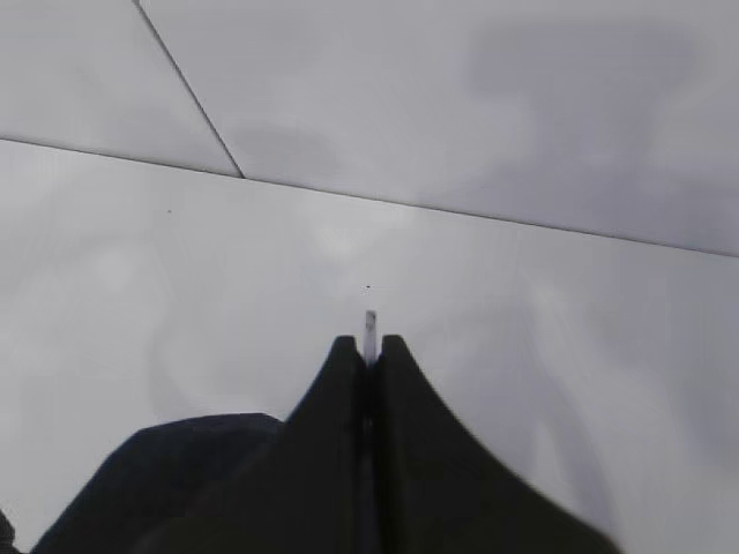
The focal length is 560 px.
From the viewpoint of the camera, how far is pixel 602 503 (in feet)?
0.896

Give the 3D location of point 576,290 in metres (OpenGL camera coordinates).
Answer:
(0.119, -0.020, -0.330)

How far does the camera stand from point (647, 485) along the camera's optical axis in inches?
10.75

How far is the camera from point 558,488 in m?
0.280

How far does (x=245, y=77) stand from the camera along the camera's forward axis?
1.047 ft

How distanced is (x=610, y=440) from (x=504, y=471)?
0.245 m

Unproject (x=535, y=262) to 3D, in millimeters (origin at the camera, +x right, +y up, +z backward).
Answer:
(99, -4, -344)

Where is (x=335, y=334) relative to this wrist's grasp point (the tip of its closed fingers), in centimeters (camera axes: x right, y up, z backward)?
(-2.2, -2.4, -23.4)

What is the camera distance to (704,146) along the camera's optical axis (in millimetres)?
256

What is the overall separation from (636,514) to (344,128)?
0.819 ft

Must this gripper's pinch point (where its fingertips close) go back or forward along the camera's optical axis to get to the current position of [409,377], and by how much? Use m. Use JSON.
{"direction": "back", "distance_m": 0.024}

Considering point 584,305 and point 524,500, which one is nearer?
point 524,500

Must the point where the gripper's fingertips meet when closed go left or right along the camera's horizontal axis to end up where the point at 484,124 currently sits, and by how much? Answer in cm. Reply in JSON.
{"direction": "right", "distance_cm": 5.8}

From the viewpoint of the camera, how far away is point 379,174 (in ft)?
1.201

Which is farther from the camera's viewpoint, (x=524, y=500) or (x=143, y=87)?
(x=143, y=87)

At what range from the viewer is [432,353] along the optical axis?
0.330 metres

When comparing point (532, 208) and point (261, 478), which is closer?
point (261, 478)

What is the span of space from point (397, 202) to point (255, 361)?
0.467 feet

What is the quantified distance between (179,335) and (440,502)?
1.133 ft

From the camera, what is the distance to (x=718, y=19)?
0.201 meters

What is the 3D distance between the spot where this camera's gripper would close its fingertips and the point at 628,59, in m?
0.182

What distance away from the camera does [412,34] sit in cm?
25.1

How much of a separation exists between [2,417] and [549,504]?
416 millimetres

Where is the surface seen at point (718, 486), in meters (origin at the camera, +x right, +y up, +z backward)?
(0.162, -0.108, -0.266)

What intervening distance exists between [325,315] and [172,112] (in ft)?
0.560
